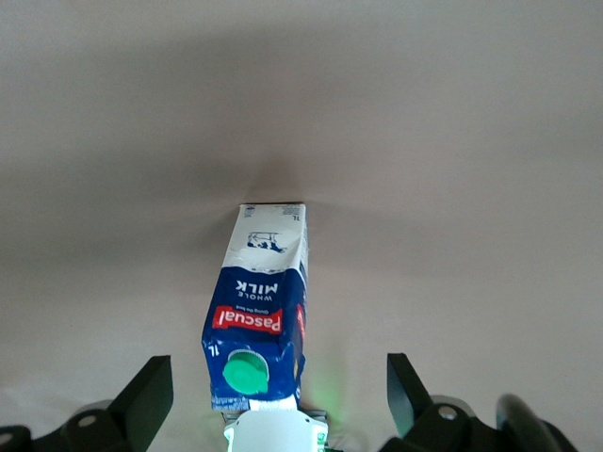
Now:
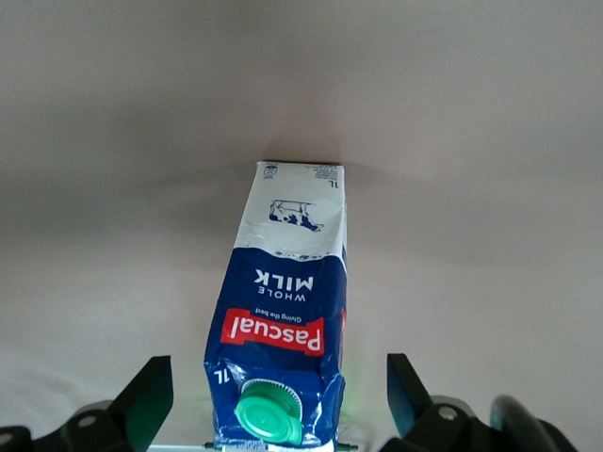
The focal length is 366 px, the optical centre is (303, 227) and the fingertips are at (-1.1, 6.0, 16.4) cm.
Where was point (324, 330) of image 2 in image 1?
[283, 317]
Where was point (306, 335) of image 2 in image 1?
[271, 321]
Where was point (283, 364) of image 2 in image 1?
[254, 339]
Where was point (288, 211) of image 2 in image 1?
[261, 239]
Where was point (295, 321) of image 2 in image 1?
[263, 313]
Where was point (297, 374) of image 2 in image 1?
[263, 344]
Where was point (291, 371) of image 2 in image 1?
[259, 343]
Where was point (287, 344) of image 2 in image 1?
[258, 327]
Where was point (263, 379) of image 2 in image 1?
[241, 349]
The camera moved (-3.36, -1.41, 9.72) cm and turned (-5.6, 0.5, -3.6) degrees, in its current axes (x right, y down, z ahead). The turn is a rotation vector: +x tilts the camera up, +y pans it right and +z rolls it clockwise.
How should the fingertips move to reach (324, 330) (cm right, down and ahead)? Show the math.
Same point in image 1: (283, 317)
Lens distortion: small
Corrected for the turn = (283, 317) rotated by (5.6, -0.5, 3.6) degrees = (276, 278)
Disparity in y = 278 − 330 = -52 px
Pixels from centre = 278 − 227 = 51 px
Depth = (focal length × move down − pixels from centre × move ahead) / disparity = (366 × (-1.41) − 51 × 9.72) / (-52) = (-516.06 − 495.72) / (-52) = -1011.78 / (-52) = 19.5 cm
Right of the camera = (x − centre x) × depth / focal length = (324 − 303) × 19.5 / 366 = 1.1 cm
Down from the camera = (y − centre y) × depth / focal length = (330 − 227) × 19.5 / 366 = 5.5 cm
From the fingertips = (right, down, depth) − fingertips = (1.1, 5.5, 19.5) − (-1.1, 6.0, 16.4) = (2.2, -0.5, 3.1) cm
Is that point where the fingertips would close? no
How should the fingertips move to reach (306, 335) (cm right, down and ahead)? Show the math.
Same point in image 1: (271, 321)
Lens distortion: small
Corrected for the turn = (271, 321) rotated by (5.6, -0.5, 3.6) degrees = (264, 282)
Disparity in y = 282 − 335 = -53 px
Pixels from centre = 282 − 227 = 55 px
Depth = (focal length × move down − pixels from centre × move ahead) / disparity = (366 × (-1.41) − 55 × 9.72) / (-53) = (-516.06 − 534.6) / (-53) = -1050.66 / (-53) = 19.8 cm
Right of the camera = (x − centre x) × depth / focal length = (306 − 303) × 19.8 / 366 = 0.2 cm
Down from the camera = (y − centre y) × depth / focal length = (335 − 227) × 19.8 / 366 = 5.8 cm
From the fingertips = (right, down, depth) − fingertips = (0.2, 5.8, 19.8) − (-1.1, 6.0, 16.4) = (1.3, -0.2, 3.4) cm
Is that point where the fingertips would close? no
